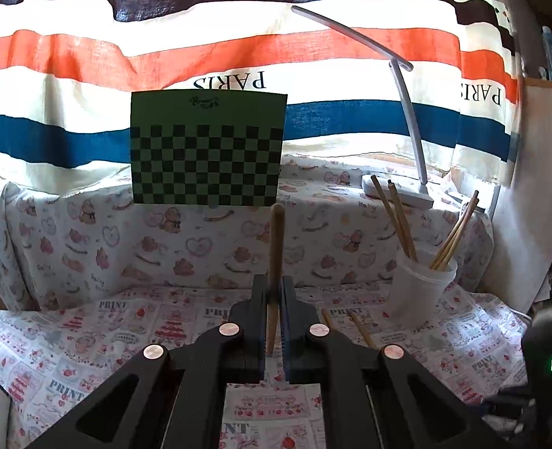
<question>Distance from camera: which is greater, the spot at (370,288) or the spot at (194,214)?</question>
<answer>The spot at (370,288)</answer>
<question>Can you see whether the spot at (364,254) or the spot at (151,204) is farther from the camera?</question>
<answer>The spot at (364,254)</answer>
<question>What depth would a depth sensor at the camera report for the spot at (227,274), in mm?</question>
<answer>About 344 millimeters</answer>
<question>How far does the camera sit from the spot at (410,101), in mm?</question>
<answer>About 320 millimeters</answer>
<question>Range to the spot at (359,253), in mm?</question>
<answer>About 374 millimeters</answer>
